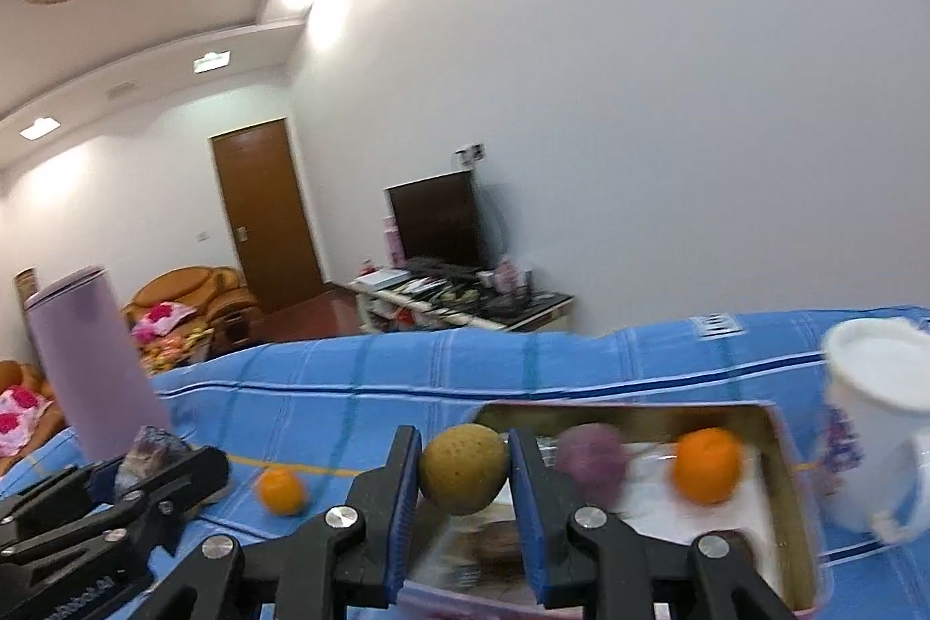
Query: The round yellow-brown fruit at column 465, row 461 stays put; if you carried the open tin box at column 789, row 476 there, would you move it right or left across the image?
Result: left
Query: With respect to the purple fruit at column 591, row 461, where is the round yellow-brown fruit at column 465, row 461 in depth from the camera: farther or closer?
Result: closer
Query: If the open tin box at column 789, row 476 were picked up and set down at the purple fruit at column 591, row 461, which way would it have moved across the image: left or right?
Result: left
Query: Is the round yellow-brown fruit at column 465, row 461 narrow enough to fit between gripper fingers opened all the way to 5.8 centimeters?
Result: yes
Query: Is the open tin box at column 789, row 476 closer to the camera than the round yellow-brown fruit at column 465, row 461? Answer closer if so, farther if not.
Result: farther
